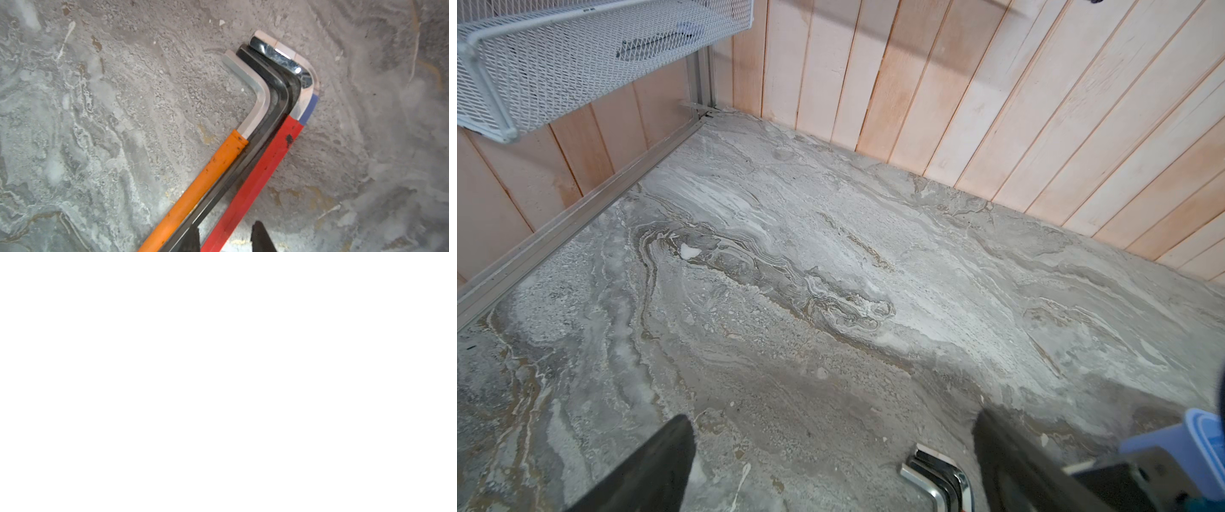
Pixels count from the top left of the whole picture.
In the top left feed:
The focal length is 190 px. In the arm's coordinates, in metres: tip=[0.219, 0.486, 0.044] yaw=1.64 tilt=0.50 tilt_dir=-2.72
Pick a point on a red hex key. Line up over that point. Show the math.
Red hex key: at (261, 170)
Spot straight below the gripper: (226, 214)
Error right in the image: about 0.020 m
Error up in the image: about 0.026 m
Image right, in the arm's axes = (cos(yaw), sin(yaw)) = (cos(1.64), sin(1.64)) = (-0.069, 0.998)
Image up, in the arm's axes = (-sin(yaw), cos(yaw)) = (-0.998, -0.069)
Move = error right * image right + error up * image up = 0.020 * (-0.069, 0.998) + 0.026 * (-0.998, -0.069) = (-0.027, 0.018) m
Target = tip + move = (0.219, 0.486) + (-0.027, 0.018) = (0.192, 0.504) m
Distance to move = sqrt((-0.027)^2 + 0.018^2) = 0.032 m
Already lined up (within 0.02 m)? 0.032 >= 0.02, so no
